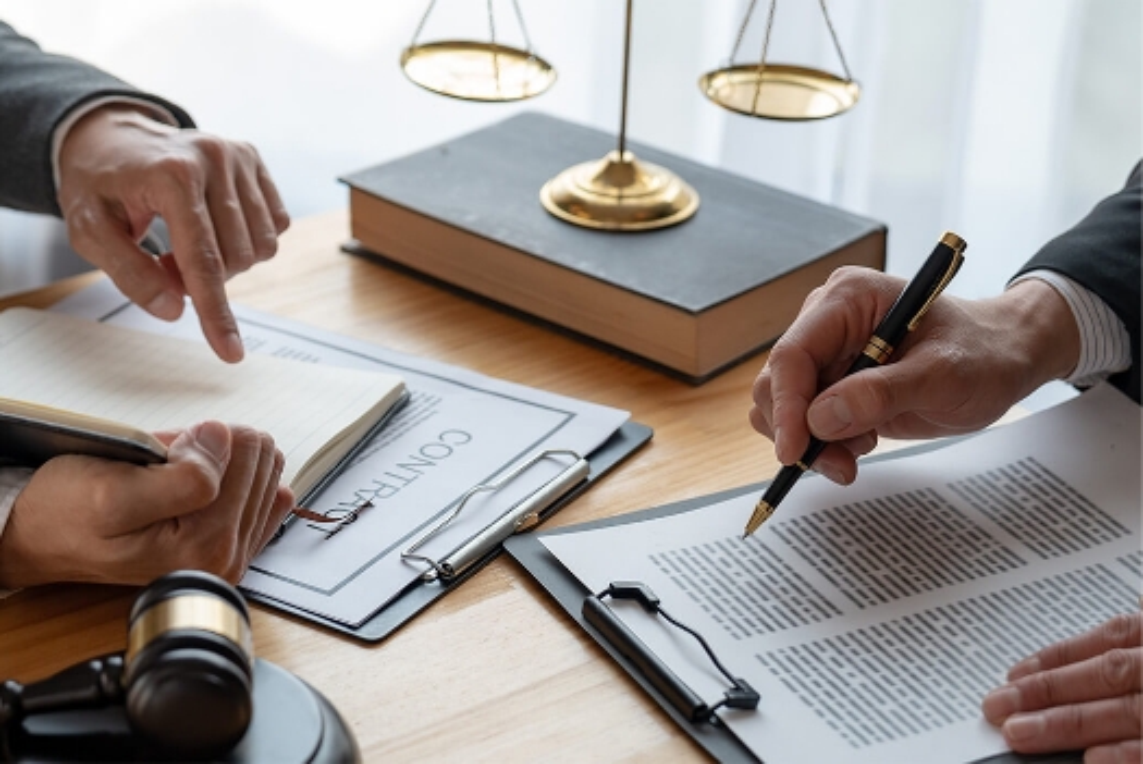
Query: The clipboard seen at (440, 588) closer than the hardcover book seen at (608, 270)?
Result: yes
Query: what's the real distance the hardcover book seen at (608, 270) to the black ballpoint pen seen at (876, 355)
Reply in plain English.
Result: Somewhere around 18.1 cm.
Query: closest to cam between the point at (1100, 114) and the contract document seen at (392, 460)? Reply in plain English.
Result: Looks like the contract document seen at (392, 460).
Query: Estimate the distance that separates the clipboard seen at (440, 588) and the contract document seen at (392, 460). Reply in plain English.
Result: Approximately 9.2 cm.
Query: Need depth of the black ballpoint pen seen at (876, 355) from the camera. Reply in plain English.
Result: I'd say 94.0 cm.
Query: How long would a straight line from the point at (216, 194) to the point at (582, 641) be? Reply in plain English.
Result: I get 30.1 cm.
